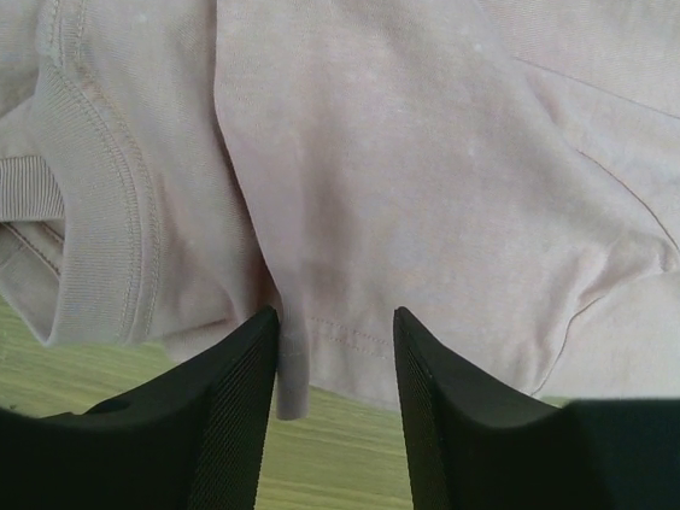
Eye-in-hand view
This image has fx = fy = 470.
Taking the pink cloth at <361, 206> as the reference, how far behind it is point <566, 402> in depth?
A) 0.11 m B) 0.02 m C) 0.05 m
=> C
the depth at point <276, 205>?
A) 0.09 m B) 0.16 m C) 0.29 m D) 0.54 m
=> B
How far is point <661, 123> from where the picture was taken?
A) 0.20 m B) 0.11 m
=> A
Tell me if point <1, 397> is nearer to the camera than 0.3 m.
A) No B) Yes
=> B
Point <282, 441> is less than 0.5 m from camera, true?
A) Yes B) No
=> A
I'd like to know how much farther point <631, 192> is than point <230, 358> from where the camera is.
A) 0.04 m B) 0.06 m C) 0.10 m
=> C
